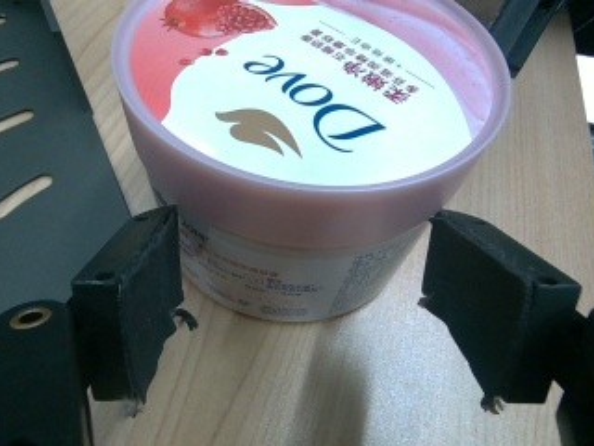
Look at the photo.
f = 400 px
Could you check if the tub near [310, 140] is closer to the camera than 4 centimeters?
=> no
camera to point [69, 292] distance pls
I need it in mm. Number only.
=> 128
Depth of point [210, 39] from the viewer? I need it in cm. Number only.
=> 10
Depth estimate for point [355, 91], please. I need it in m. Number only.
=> 0.10
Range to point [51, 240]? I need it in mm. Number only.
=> 138
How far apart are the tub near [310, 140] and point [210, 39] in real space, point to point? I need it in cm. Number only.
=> 4
